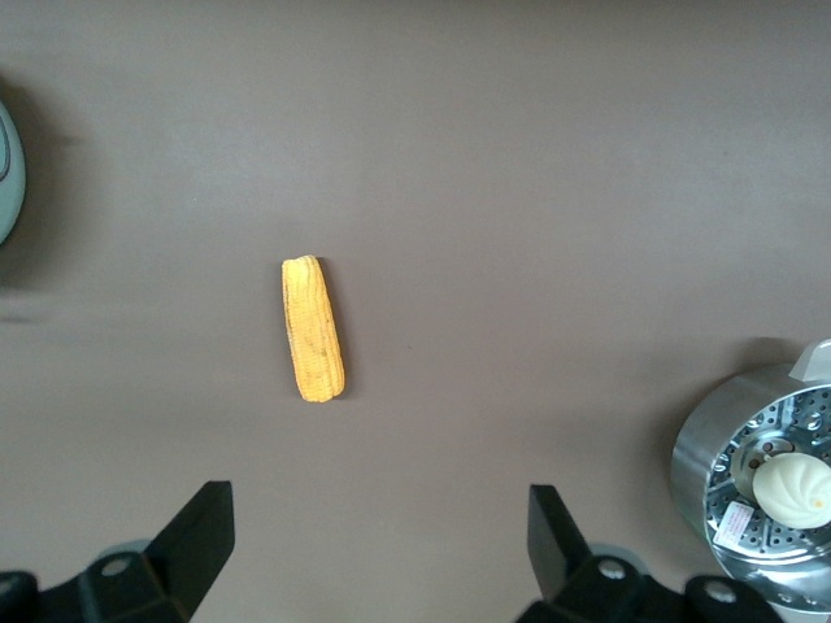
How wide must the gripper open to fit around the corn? 4.7 centimetres
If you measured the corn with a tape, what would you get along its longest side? 15.3 centimetres
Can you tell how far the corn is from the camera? 51.8 centimetres
